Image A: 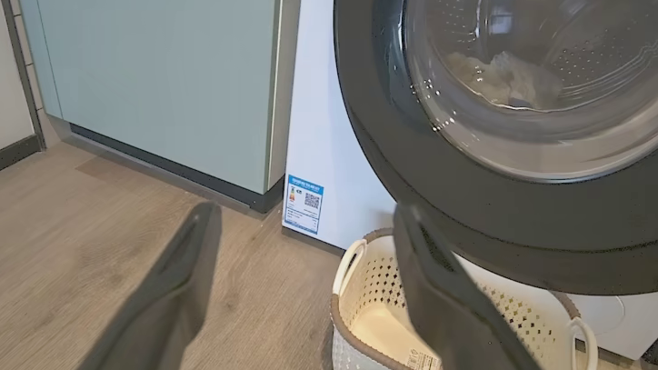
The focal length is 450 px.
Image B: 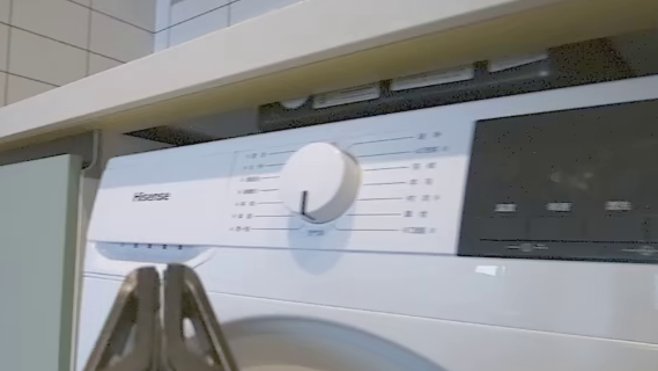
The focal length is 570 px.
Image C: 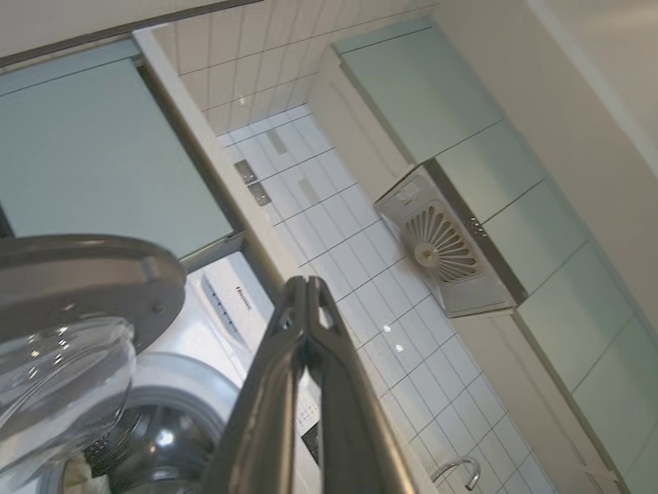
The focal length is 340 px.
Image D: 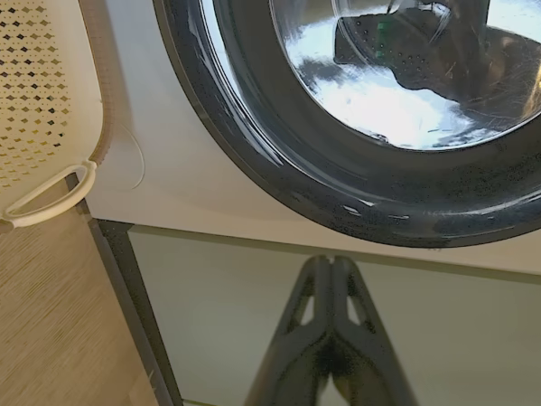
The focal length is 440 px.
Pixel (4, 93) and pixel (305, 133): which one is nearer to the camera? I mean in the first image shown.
Pixel (305, 133).

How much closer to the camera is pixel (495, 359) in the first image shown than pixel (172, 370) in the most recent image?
767 mm.

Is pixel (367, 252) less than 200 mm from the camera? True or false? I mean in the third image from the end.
False.

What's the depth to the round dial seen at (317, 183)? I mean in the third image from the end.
Approx. 416 mm.

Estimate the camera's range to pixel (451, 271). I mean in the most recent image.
Approx. 508 mm.

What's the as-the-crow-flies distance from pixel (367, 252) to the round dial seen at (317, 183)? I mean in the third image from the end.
Approx. 61 mm.

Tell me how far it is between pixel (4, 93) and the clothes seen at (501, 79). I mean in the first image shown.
Approx. 988 mm.

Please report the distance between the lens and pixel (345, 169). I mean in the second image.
Approx. 410 mm.

